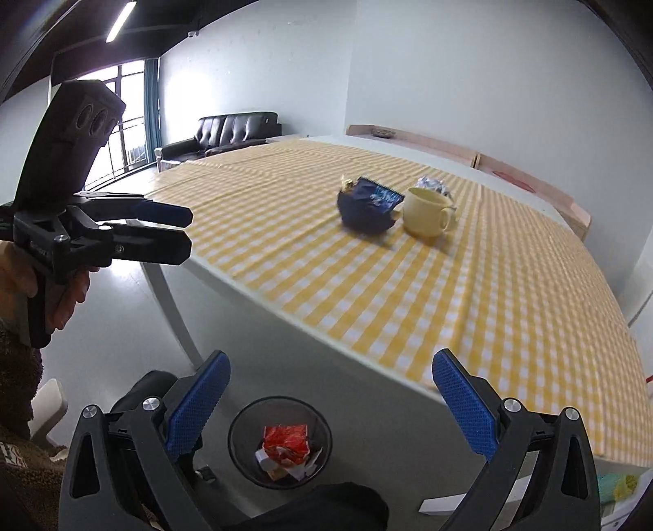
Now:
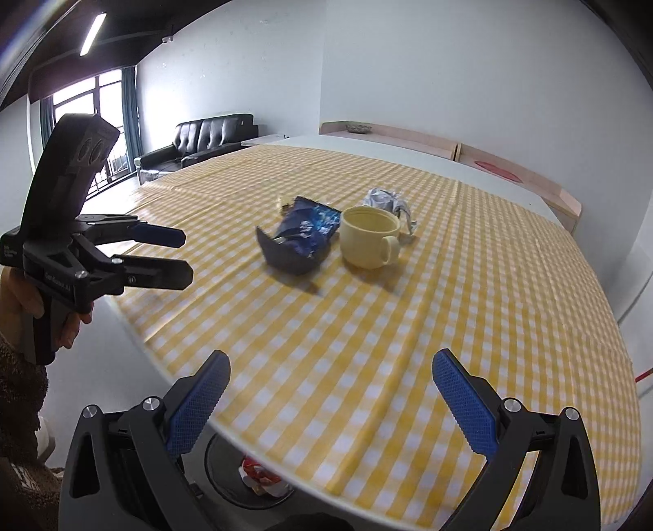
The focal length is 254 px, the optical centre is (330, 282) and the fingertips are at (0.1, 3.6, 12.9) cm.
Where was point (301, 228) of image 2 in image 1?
[372, 199]
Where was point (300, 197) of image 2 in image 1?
[361, 178]
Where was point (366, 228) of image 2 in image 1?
[429, 200]
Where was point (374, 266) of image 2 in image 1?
[431, 234]
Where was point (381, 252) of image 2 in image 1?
[440, 222]
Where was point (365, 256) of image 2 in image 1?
[427, 224]
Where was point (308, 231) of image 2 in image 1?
[379, 202]
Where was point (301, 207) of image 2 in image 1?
[366, 185]
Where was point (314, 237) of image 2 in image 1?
[384, 206]
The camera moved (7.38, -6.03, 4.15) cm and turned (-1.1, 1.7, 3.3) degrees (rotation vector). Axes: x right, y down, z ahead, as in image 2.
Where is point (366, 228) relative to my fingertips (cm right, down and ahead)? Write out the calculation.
In image 1: (429, 200)
Lens distortion: too large to triangulate
Depth by eye ≈ 29.7 cm
Right of the camera = (x − centre x) × depth ÷ focal length = (366 − 330) × 29.7 ÷ 254 = 4.2 cm
Down from the camera = (y − centre y) × depth ÷ focal length = (228 − 282) × 29.7 ÷ 254 = -6.3 cm
From the fingertips = (right, down, depth) − fingertips = (4.2, -6.3, 29.7) − (0.1, 3.6, 12.9) = (4.1, -9.9, 16.8) cm
If I closed now, would that point be between the fingertips? no
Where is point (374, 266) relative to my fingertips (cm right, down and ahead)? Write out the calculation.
In image 1: (431, 234)
Lens distortion: too large to triangulate
Depth by eye ≈ 27.6 cm
Right of the camera = (x − centre x) × depth ÷ focal length = (374 − 330) × 27.6 ÷ 254 = 4.8 cm
Down from the camera = (y − centre y) × depth ÷ focal length = (266 − 282) × 27.6 ÷ 254 = -1.7 cm
From the fingertips = (right, down, depth) − fingertips = (4.8, -1.7, 27.6) − (0.1, 3.6, 12.9) = (4.7, -5.3, 14.7) cm
If I closed now, would that point be between the fingertips? no
